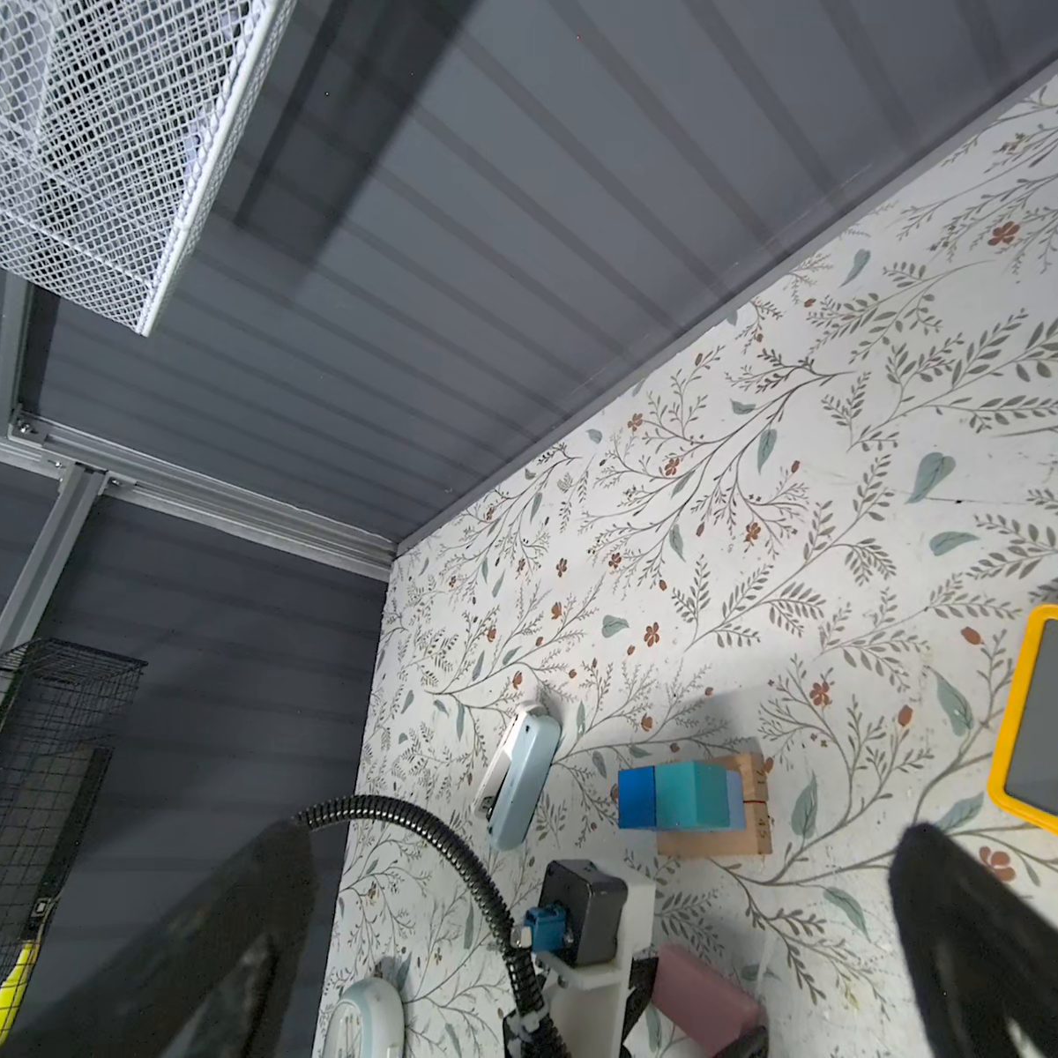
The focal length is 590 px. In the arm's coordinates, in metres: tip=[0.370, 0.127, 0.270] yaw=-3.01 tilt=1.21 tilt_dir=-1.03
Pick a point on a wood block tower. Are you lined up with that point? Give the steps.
Wood block tower: at (689, 796)
Going straight down, the gripper lands at: (1046, 892)
Gap right in the image ≈ -0.136 m
Gap up in the image ≈ 0.044 m
Image right, in the arm's axes = (cos(yaw), sin(yaw)) = (cos(-3.01), sin(-3.01)) = (-0.991, -0.131)
Image up, in the arm's axes = (-sin(yaw), cos(yaw)) = (0.131, -0.991)
Move = gap right × image right + gap up × image up = -0.136 × (-0.991, -0.131) + 0.044 × (0.131, -0.991) = (0.141, -0.026) m
Target = tip + move = (0.370, 0.127) + (0.141, -0.026) = (0.511, 0.101) m
Distance to move = √(0.141² + (-0.026)²) = 0.143 m
Lined up (within 0.02 m)? 0.143 ≥ 0.02, so no
